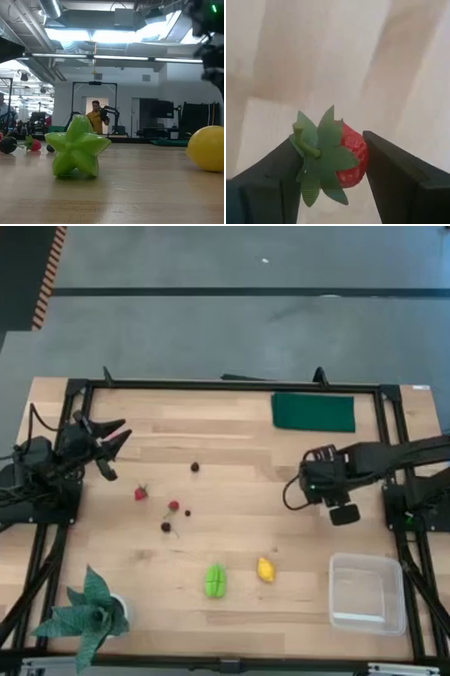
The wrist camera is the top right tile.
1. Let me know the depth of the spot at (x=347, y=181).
86 millimetres.
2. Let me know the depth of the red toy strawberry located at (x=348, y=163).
85 millimetres.
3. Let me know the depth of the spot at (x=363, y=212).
233 millimetres.
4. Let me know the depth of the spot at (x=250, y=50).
147 millimetres.
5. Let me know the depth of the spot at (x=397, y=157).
77 millimetres.
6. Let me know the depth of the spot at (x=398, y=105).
202 millimetres.
